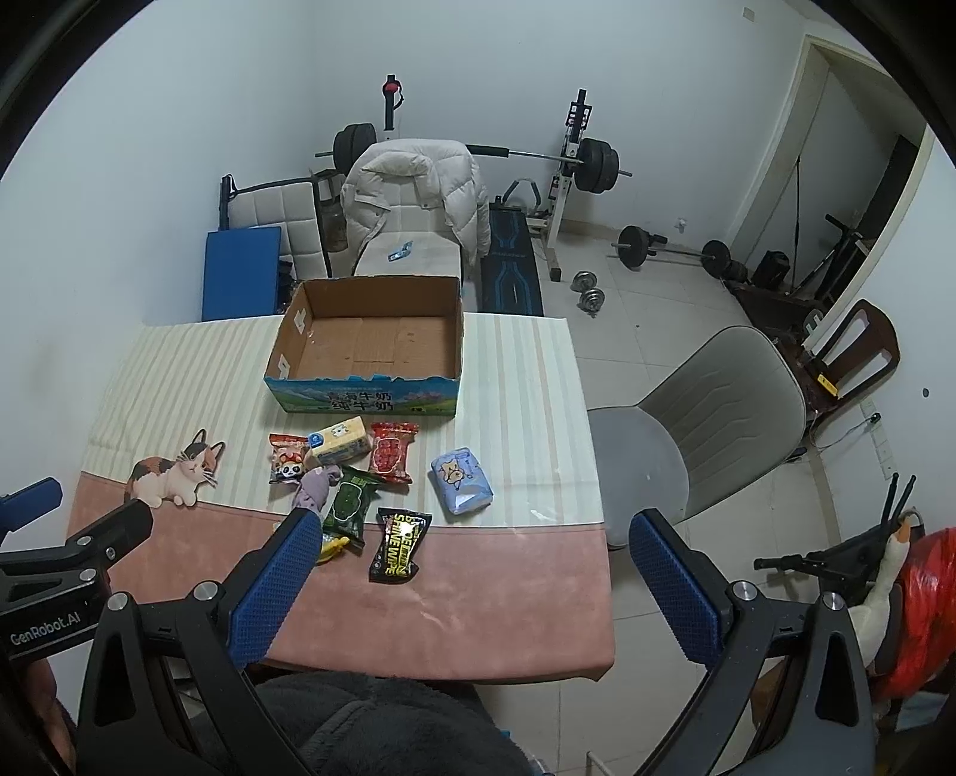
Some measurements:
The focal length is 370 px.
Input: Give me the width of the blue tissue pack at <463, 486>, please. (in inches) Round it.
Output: Approx. 3 in
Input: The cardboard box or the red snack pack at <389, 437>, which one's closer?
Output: The red snack pack
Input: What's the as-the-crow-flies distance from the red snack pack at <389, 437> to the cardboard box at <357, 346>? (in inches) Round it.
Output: Approx. 9 in
